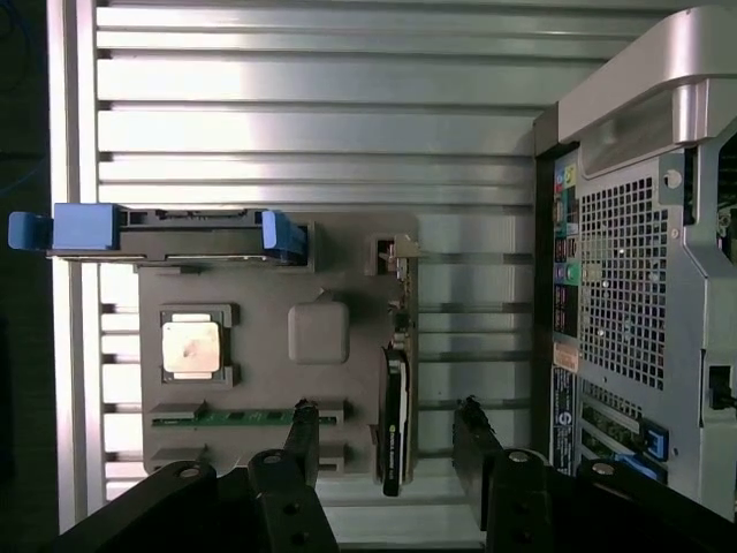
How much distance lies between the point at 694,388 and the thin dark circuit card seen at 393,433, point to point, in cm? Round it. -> Best guess: 16 cm.
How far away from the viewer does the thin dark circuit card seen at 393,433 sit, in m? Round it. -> That's 0.29 m.
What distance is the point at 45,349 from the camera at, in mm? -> I'd estimate 1201 mm.
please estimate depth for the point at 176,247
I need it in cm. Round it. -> About 20 cm.
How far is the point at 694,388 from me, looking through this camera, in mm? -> Somewhere near 206 mm.
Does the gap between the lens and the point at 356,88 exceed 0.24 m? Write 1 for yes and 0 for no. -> 1
